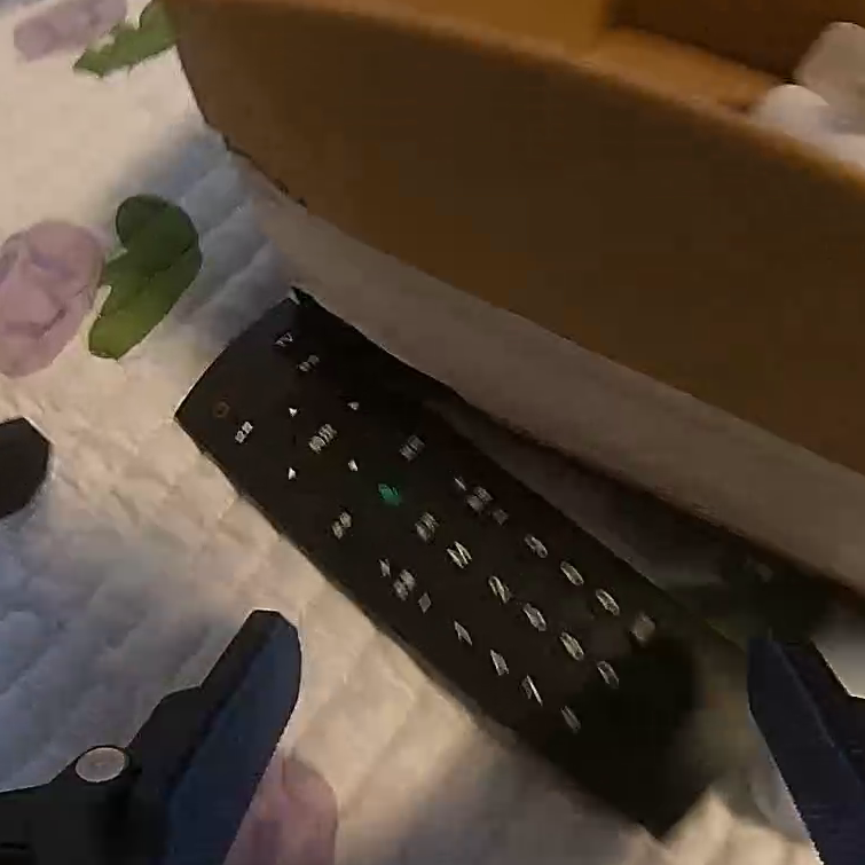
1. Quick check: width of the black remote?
4.2 centimeters or so.
